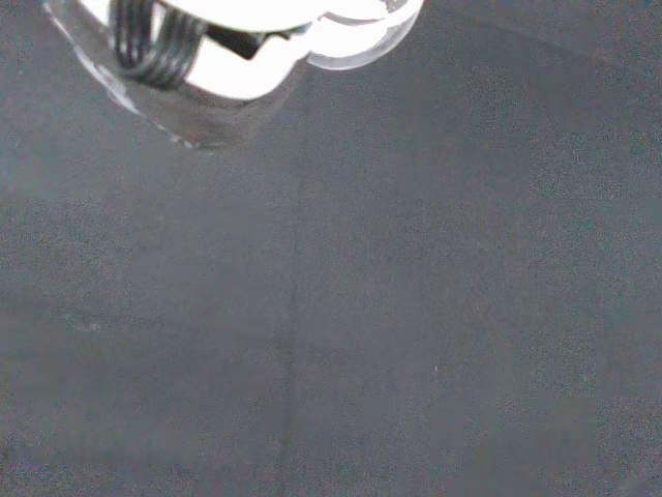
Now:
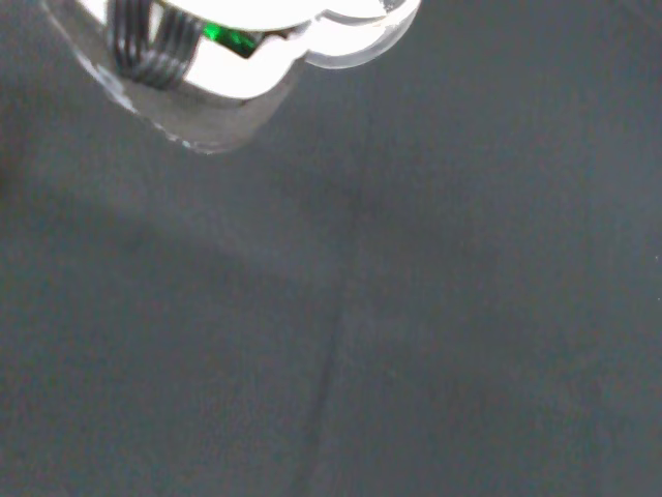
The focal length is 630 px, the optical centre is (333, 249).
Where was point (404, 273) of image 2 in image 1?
[365, 433]
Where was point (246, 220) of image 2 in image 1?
[142, 419]
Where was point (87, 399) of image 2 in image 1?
out of view
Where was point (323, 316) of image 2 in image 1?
out of view
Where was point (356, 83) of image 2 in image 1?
[271, 224]
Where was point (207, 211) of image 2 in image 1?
[88, 422]
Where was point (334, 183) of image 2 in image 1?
[256, 344]
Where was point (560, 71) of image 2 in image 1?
[522, 149]
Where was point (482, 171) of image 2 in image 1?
[447, 282]
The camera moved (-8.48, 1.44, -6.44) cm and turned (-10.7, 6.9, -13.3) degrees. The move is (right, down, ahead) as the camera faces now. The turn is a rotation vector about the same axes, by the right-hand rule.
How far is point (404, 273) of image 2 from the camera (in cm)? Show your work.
Match in image 1: (365, 433)
Lens distortion: small
Corrected for the turn = (365, 433) rotated by (10.7, -6.9, 13.3) degrees = (261, 306)
Disparity in x = 261 - 404 = -143 px
Pixels from centre = 261 - 333 = -72 px
Depth = (focal length * move right - pixels from centre * move ahead) / disparity = (630 * (-8.48) - (-72) * (-6.44)) / (-143) = (-5342.4 - 463.68) / (-143) = -5806.08 / (-143) = 40.6 cm
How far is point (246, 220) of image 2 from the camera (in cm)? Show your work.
Match in image 1: (142, 419)
Lens distortion: small
Corrected for the turn = (142, 419) rotated by (10.7, -6.9, 13.3) degrees = (41, 246)
Disparity in x = 41 - 246 = -205 px
Pixels from centre = 41 - 333 = -292 px
Depth = (focal length * move right - pixels from centre * move ahead) / disparity = (630 * (-8.48) - (-292) * (-6.44)) / (-205) = (-5342.4 - 1880.48) / (-205) = -7222.88 / (-205) = 35.2 cm
